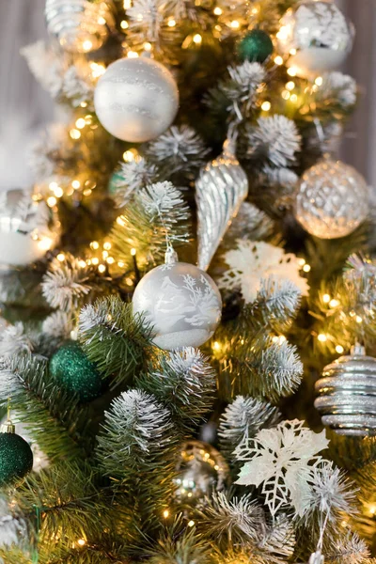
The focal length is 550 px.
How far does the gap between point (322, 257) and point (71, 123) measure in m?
0.40

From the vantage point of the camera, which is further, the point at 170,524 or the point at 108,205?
the point at 108,205

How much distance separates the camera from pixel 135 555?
1.61 ft

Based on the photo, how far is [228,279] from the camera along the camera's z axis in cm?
65

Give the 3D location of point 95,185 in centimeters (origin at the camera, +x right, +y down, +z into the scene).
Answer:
(-13, -13, 77)

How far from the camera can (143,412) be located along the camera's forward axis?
47cm

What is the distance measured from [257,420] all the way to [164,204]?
0.75 ft

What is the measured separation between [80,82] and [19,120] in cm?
45

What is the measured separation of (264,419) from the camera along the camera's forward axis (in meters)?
0.54

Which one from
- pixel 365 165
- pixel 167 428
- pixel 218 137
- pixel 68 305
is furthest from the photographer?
pixel 365 165

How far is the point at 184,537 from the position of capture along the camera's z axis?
462mm

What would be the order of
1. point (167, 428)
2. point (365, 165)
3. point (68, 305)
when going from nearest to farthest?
point (167, 428), point (68, 305), point (365, 165)

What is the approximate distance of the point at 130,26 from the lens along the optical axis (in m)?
0.68

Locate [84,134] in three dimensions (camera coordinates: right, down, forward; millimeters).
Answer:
(-144, -204, 771)

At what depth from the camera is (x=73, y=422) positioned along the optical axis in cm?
56

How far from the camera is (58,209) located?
76 centimetres

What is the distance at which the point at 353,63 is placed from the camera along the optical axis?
1043 millimetres

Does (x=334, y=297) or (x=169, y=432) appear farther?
(x=334, y=297)

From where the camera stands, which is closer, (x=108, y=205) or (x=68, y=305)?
(x=68, y=305)

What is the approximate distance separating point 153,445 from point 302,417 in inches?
10.9

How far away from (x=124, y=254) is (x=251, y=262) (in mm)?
147

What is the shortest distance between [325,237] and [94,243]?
0.30 metres

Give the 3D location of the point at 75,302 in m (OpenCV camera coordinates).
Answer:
(-0.12, 0.02, 0.62)
